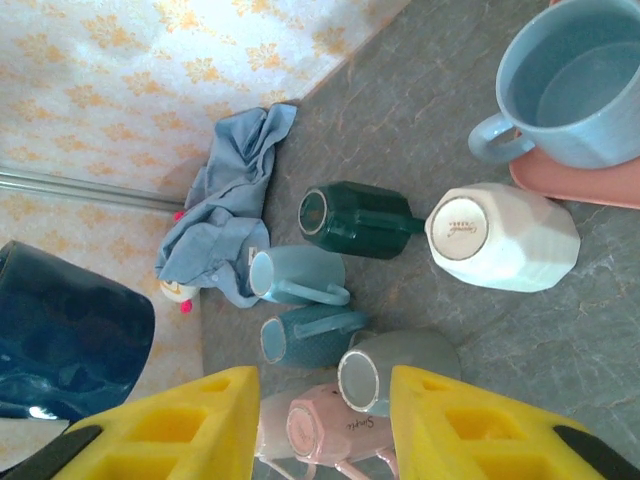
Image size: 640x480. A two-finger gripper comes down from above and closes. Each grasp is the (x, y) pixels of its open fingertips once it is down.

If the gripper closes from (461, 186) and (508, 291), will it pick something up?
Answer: Yes

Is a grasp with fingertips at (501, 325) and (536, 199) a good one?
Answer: No

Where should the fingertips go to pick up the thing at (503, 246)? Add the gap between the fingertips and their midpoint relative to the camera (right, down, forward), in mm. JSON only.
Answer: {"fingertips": [[475, 295], [507, 175]], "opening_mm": 90, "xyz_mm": [122, 0, 285]}

